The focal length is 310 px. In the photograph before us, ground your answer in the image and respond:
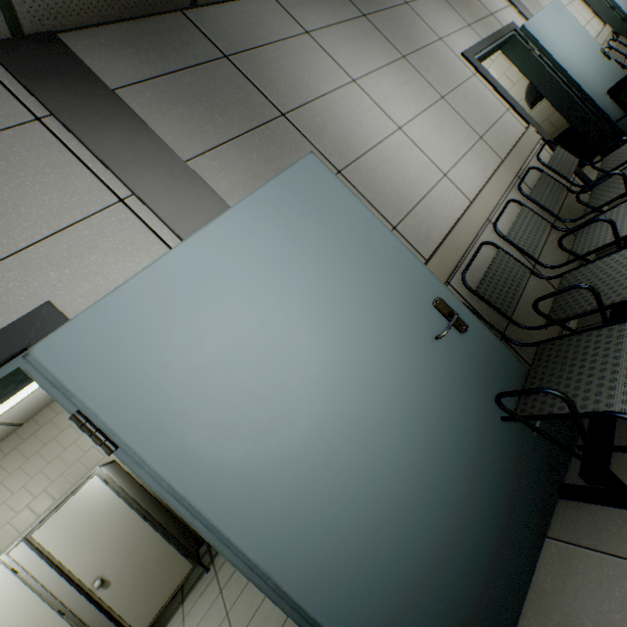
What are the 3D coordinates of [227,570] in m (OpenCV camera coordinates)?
(-1.00, 3.00, 3.66)

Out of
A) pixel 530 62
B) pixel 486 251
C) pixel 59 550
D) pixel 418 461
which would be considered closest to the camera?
pixel 418 461

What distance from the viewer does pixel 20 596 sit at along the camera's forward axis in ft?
11.1

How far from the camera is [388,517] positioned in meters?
1.21

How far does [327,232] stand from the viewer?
4.87ft

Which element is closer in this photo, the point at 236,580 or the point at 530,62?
the point at 236,580

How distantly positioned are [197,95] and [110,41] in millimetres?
477

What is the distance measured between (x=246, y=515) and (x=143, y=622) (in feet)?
14.2

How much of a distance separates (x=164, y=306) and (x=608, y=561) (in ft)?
6.42

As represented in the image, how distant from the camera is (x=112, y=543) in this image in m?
3.81

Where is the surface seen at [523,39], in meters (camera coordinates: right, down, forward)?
(2.70, -3.52, 4.04)

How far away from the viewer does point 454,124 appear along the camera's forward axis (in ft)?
8.76

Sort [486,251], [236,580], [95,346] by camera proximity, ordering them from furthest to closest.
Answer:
1. [236,580]
2. [486,251]
3. [95,346]

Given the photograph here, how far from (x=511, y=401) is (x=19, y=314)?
2.11 meters

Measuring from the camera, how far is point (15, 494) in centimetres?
448

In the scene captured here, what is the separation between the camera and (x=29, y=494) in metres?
4.54

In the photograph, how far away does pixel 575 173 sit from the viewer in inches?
128

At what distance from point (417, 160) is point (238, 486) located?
7.69ft

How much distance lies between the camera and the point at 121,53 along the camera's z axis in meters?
1.63

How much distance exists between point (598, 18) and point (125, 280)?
9.92 meters

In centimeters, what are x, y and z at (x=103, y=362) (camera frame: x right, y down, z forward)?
(-70, 17, 105)

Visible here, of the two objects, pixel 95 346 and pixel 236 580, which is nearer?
pixel 95 346

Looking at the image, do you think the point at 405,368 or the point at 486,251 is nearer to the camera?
the point at 405,368
